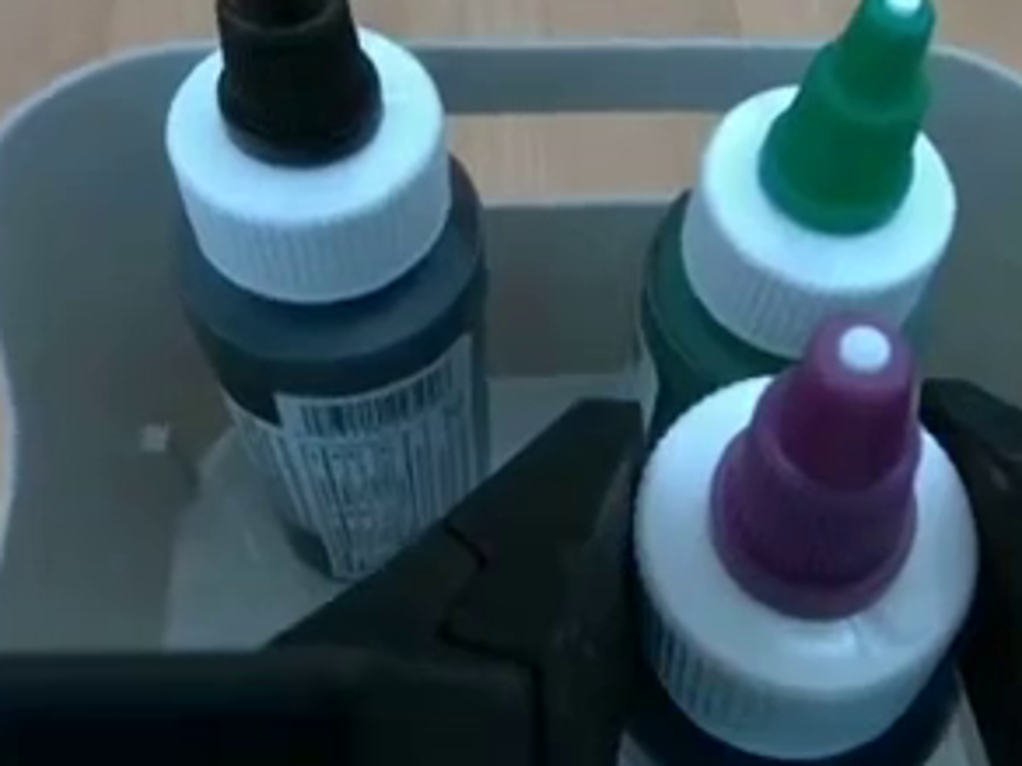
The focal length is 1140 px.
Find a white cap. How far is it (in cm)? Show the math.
Position in the image: (323, 229)
Opposite edges: (179, 191), (446, 153)
Span in the image = sqrt((446 - 179)^2 + (191 - 153)^2) = 270 px
True span: about 2.5 cm
Depth = focal length * true span / span in the image = 1140 * 2.5 / 270 = 10.6 cm
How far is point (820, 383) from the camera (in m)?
0.072
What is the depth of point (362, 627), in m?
0.061
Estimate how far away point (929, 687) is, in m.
0.092
